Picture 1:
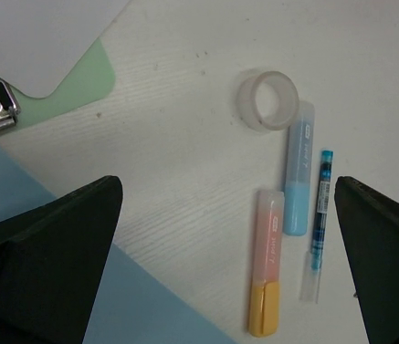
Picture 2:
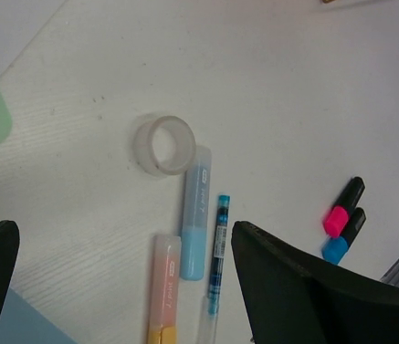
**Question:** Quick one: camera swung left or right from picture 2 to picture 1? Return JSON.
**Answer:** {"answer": "left"}

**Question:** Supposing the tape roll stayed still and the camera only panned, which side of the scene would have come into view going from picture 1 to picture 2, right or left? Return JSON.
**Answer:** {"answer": "right"}

